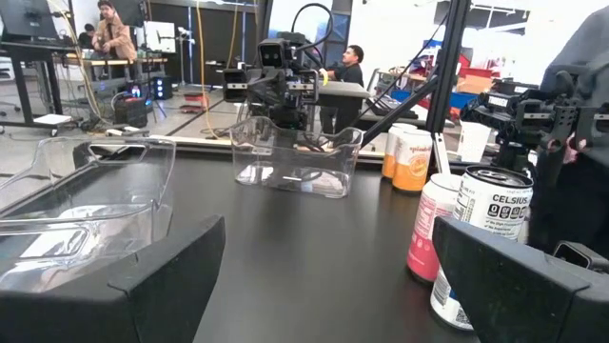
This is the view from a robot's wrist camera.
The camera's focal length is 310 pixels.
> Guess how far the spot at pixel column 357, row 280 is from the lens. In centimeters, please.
37.0 cm
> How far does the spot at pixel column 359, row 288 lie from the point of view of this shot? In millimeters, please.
358 mm
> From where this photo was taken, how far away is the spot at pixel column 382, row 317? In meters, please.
0.318 m
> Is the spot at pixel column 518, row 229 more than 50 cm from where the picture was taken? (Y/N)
N
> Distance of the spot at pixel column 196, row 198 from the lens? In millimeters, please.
534 mm
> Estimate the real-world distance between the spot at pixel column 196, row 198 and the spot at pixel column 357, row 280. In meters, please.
0.313 m
